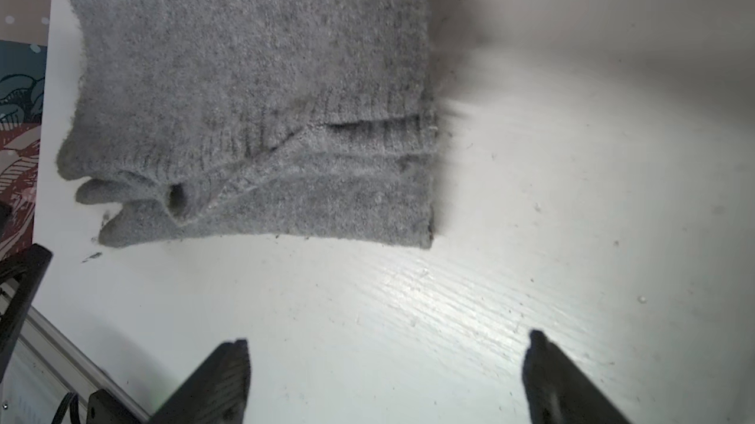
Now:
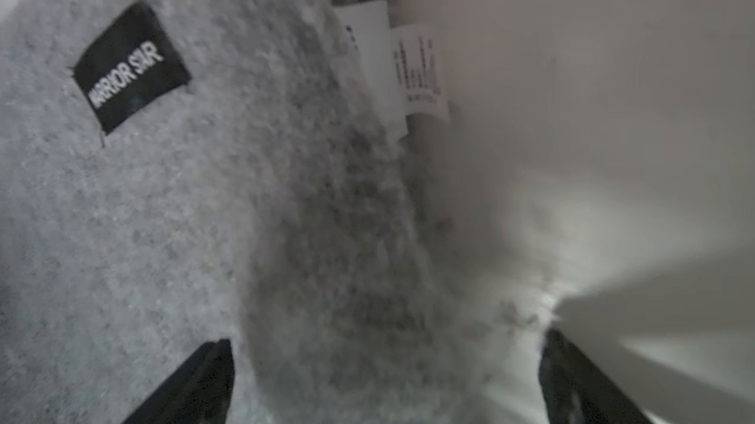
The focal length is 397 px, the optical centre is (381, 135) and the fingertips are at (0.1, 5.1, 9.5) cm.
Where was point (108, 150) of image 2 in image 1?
out of view
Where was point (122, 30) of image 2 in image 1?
out of view
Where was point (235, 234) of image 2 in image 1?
out of view
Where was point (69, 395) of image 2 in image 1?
[162, 118]
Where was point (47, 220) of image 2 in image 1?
out of view
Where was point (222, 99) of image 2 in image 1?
out of view
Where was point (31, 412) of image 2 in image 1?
[130, 135]
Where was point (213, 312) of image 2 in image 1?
out of view
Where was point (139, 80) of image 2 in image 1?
out of view
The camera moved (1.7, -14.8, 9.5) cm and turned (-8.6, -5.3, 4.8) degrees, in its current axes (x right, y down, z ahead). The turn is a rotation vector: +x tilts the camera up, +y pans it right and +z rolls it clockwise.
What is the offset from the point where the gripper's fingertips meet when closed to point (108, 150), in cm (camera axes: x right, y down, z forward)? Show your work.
Same point in image 1: out of view, so can't triangulate
Depth ≈ 11.2 cm
Right of the camera = (x - centre x) * depth / focal length = (108 - 381) * 11.2 / 397 = -7.7 cm
Down from the camera = (y - centre y) * depth / focal length = (150 - 135) * 11.2 / 397 = 0.4 cm
From the fingertips = (right, down, depth) - fingertips = (-7.7, 0.4, 11.2) - (0.1, 5.1, 9.5) = (-7.8, -4.7, 1.7) cm
Between the fingers? no
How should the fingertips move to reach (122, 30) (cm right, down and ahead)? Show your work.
Same point in image 1: out of view, so can't triangulate
Depth ≈ 9.5 cm
Right of the camera ≈ -6.2 cm
Down from the camera ≈ -2.3 cm
From the fingertips = (right, down, depth) - fingertips = (-6.2, -2.3, 9.5) - (0.1, 5.1, 9.5) = (-6.3, -7.4, 0.0) cm
Between the fingers? no
